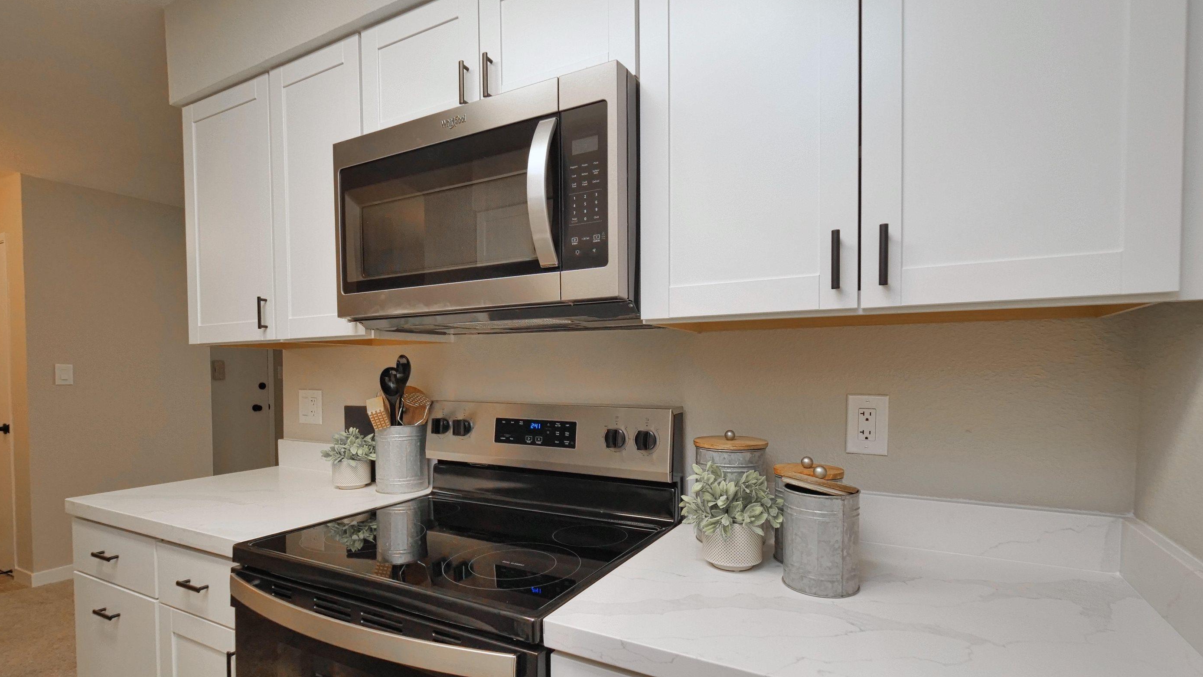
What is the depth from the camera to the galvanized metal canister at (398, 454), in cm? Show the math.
Edges: (401, 425), (401, 493)
Real span parallel to the image plane: about 20.1 cm
Apparent span = 493 - 425 = 68 px
Focal length: about 540 px
Distance = focal length * real span / apparent span = 540 * 20.1 / 68 = 159.6 cm
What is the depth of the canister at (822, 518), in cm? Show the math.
Edges: (809, 457), (820, 596)
Real span parallel to the image plane: about 22.5 cm
Apparent span = sqrt((820 - 809)^2 + (596 - 457)^2) = 139 px
Distance = focal length * real span / apparent span = 540 * 22.5 / 139 = 87.4 cm
